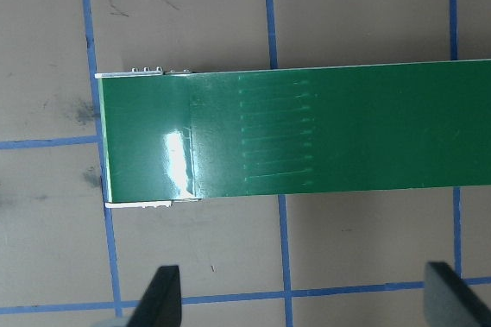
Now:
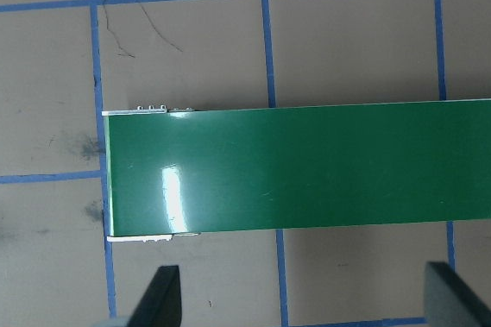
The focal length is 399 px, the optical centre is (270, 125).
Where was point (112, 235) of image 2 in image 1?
[111, 201]
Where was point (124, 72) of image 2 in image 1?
[118, 33]
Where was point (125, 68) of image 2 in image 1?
[118, 28]
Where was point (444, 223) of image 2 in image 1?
[452, 188]
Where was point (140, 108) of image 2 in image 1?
[134, 70]
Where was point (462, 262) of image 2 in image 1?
[467, 227]
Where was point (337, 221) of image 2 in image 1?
[341, 186]
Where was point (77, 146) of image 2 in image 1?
[71, 110]
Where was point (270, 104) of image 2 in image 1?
[272, 66]
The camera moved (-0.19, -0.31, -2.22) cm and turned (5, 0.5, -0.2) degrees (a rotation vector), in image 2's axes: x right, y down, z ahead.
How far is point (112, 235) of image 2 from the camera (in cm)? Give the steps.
Match in image 1: (111, 201)
Lens distortion: small
Without the rotation = (111, 201) rotated by (-5, -0.5, 0.2) degrees = (103, 238)
Disparity in x = 103 - 112 = -9 px, too small to triangulate
Depth by eye ≈ 48.9 cm
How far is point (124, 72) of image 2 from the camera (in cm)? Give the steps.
Match in image 1: (118, 33)
Lens distortion: small
Without the rotation = (118, 33) rotated by (-5, -0.5, 0.2) degrees = (117, 68)
Disparity in x = 117 - 124 = -7 px, too small to triangulate
Depth by eye ≈ 56.1 cm
